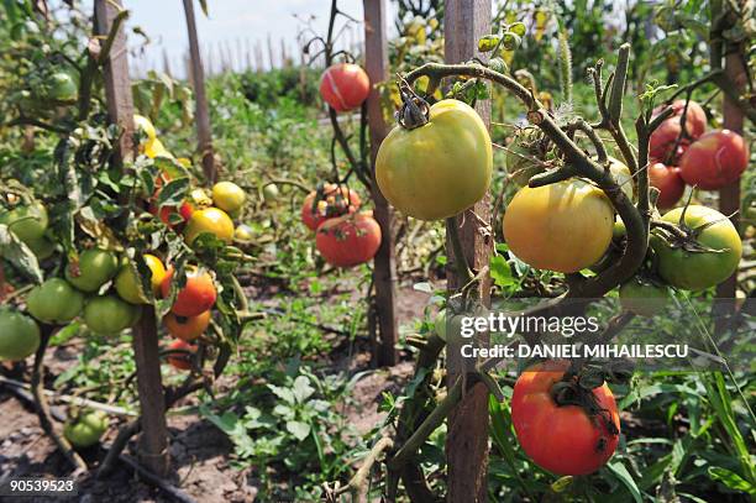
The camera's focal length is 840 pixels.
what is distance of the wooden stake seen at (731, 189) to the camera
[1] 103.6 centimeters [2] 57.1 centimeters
[1] 103.6 centimeters
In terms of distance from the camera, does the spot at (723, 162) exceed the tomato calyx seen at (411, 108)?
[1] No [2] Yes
[2] Yes
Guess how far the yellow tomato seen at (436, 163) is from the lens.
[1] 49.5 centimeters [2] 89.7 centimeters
[1] 49.5 centimeters
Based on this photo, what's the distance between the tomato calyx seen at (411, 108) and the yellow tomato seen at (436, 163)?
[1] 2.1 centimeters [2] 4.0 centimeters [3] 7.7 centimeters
[2] 4.0 centimeters
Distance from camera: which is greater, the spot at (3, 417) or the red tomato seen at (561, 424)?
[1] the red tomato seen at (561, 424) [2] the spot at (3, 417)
[2] the spot at (3, 417)
